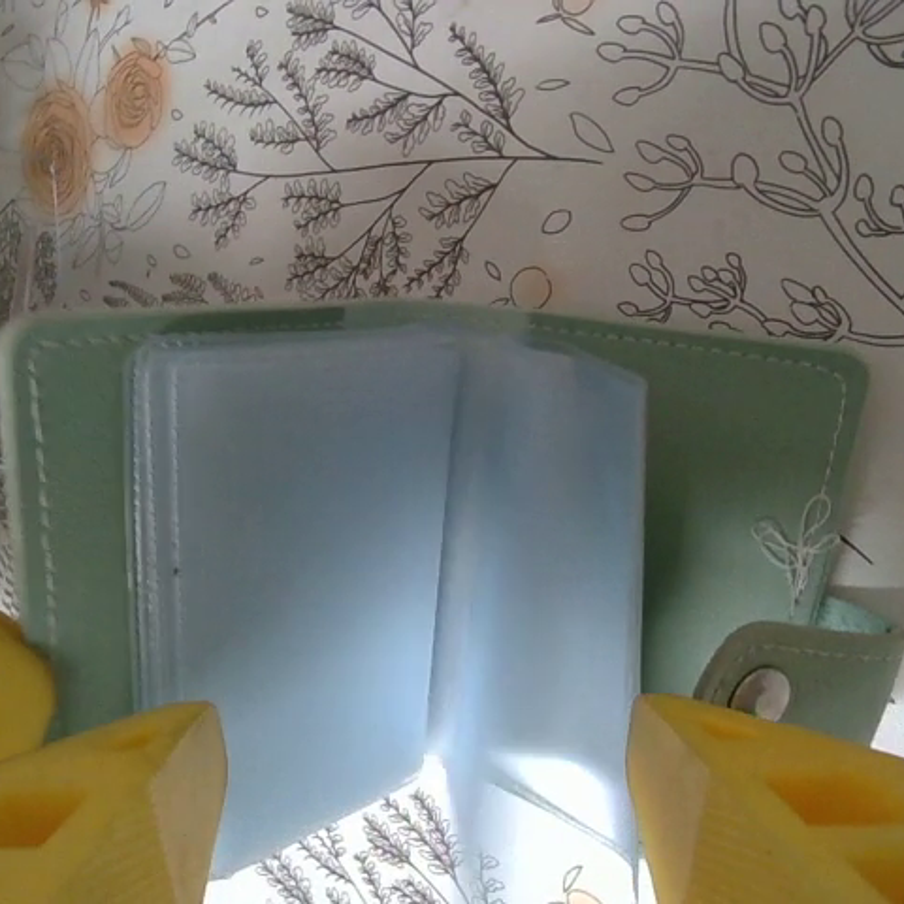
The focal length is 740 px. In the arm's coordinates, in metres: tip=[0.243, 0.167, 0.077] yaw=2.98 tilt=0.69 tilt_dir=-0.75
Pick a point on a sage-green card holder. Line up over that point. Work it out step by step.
Sage-green card holder: pixel (754, 422)
Going straight down, the gripper lands at: (562, 639)
Gap right in the image ≈ 0.027 m
Gap up in the image ≈ 0.037 m
Image right, in the arm's axes = (cos(yaw), sin(yaw)) = (cos(2.98), sin(2.98)) = (-0.987, 0.161)
Image up, in the arm's axes = (-sin(yaw), cos(yaw)) = (-0.161, -0.987)
Move = gap right × image right + gap up × image up = 0.027 × (-0.987, 0.161) + 0.037 × (-0.161, -0.987) = (-0.033, -0.032) m
Goal = tip + move = (0.243, 0.167) + (-0.033, -0.032) = (0.210, 0.135) m
Distance to move = √((-0.033)² + (-0.032)²) = 0.046 m
Lined up before the move (within 0.02 m)? 0.046 ≥ 0.02, so no
